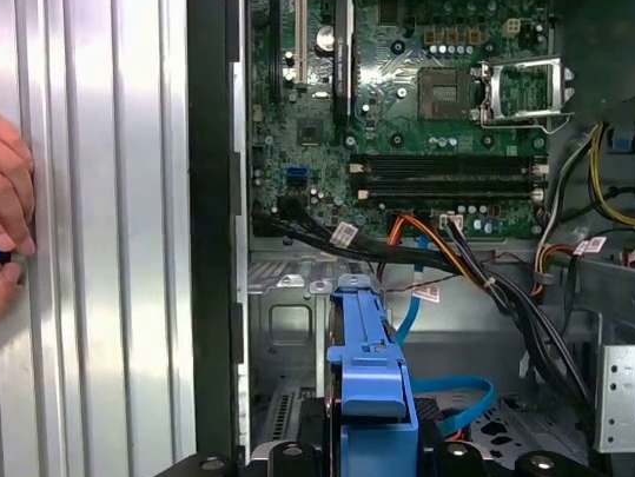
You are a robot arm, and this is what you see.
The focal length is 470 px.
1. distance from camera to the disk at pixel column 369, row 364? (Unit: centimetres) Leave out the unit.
14.4
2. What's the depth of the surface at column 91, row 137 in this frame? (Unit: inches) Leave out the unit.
16.1
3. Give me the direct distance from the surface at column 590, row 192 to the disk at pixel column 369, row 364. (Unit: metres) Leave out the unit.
0.308
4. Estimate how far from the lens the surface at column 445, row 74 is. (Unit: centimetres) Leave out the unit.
37.8
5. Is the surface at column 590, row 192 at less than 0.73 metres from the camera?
Yes
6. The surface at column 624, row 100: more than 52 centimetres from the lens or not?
No
